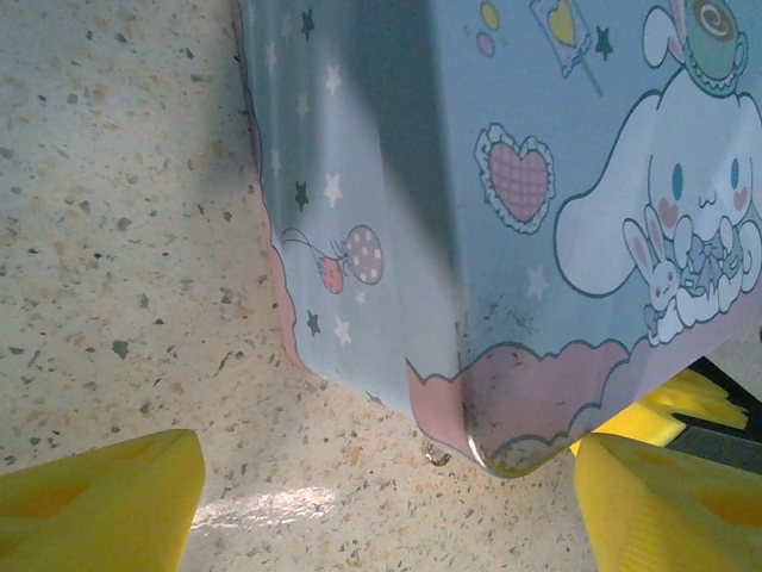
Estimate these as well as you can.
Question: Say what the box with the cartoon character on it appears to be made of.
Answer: Painted or printed metal

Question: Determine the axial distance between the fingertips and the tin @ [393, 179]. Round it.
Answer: 1 cm

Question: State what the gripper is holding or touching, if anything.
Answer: The gripper does not appear to be holding anything; its yellow fingers are apart.

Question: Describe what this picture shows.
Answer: A light blue box decorated with a white long-eared cartoon character, stars, balloons and hearts is on a pale speckled surface, with yellow gripper fingers at the bottom edge of the view.

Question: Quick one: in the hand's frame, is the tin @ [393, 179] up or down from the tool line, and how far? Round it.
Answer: Up by 5 cm

